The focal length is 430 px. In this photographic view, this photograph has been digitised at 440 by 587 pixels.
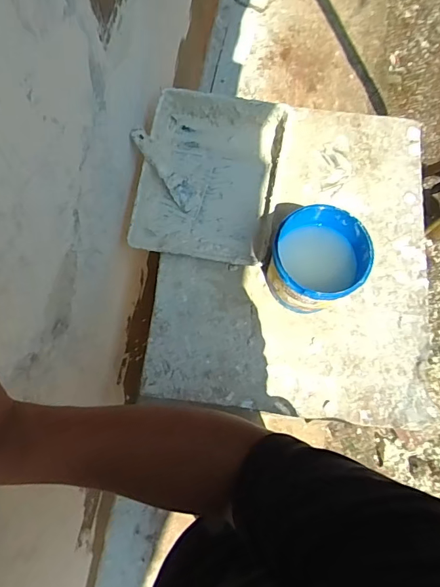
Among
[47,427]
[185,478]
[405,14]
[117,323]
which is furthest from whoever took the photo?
[405,14]

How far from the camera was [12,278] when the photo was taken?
498 millimetres

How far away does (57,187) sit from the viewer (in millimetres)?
581

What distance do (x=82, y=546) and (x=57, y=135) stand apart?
2.900 ft

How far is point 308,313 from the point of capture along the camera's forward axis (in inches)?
33.30

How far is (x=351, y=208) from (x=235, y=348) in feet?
1.31

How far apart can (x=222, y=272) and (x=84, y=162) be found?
338 mm

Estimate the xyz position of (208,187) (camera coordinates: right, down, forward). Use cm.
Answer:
(-2.4, -22.5, 89.7)

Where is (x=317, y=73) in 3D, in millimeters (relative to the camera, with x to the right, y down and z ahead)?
(396, -898, 1713)

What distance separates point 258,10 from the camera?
1.78m

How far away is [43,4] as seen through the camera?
1.549ft

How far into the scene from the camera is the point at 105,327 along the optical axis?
87.5 centimetres

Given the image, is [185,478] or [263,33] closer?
[185,478]

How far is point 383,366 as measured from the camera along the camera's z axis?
83.5 cm

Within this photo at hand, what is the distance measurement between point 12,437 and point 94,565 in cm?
99.6

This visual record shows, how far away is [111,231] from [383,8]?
6.074 feet

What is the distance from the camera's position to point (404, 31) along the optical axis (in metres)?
1.91

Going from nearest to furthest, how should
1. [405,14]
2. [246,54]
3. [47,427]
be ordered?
[47,427]
[246,54]
[405,14]

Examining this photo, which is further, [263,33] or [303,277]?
[263,33]

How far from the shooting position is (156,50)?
0.95 m

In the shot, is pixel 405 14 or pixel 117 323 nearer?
pixel 117 323

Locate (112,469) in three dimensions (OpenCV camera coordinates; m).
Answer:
(-0.078, 0.127, 0.312)

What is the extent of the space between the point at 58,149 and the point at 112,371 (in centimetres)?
55.4
